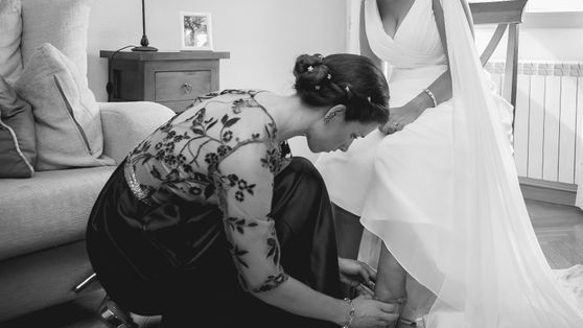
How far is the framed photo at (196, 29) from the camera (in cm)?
334.6
